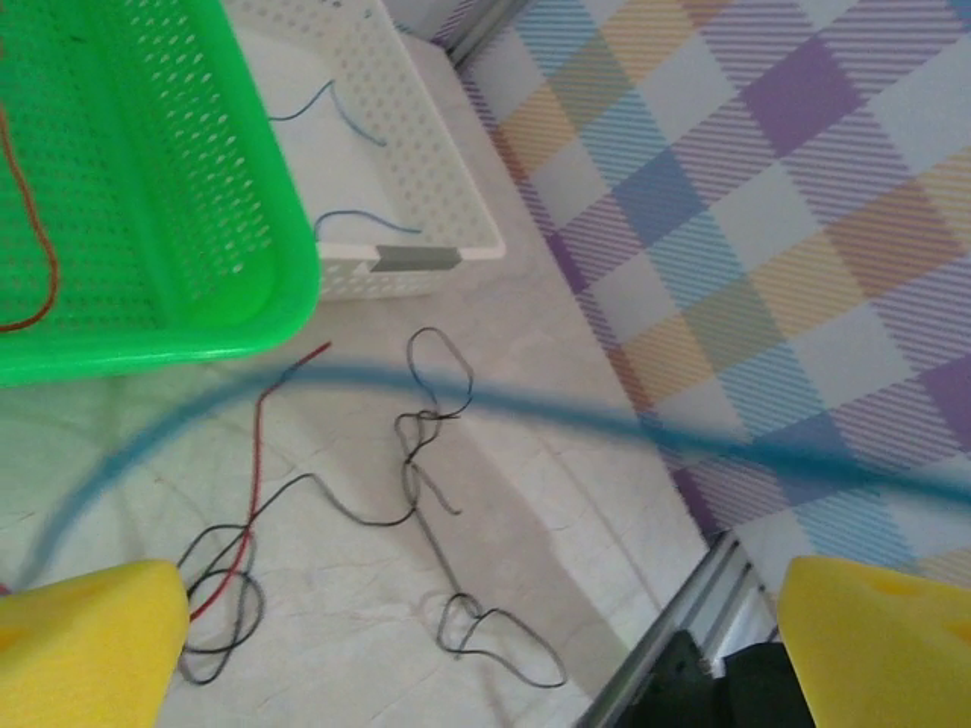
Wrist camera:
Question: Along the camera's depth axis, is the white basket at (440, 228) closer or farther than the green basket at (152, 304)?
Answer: farther

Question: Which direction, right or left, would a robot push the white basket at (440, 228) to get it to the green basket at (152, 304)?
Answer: left

